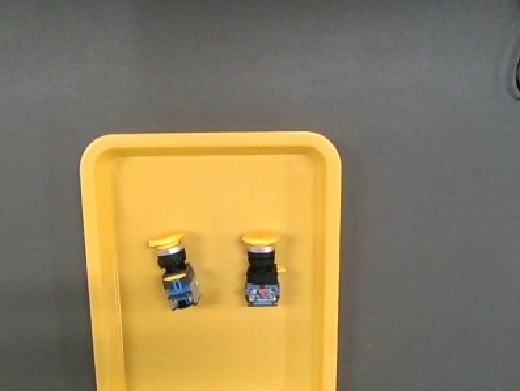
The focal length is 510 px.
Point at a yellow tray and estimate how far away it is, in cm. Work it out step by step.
Location: (220, 366)
Edge pixels: (89, 283), (337, 283)
Size in pixels = 337 - 89 = 248 px
True size ≈ 26.2 cm
Distance from the camera = focal length * true size / size in pixels = 510 * 26.2 / 248 = 53.9 cm
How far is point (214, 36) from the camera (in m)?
0.52
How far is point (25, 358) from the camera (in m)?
0.60
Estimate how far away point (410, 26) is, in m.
0.50
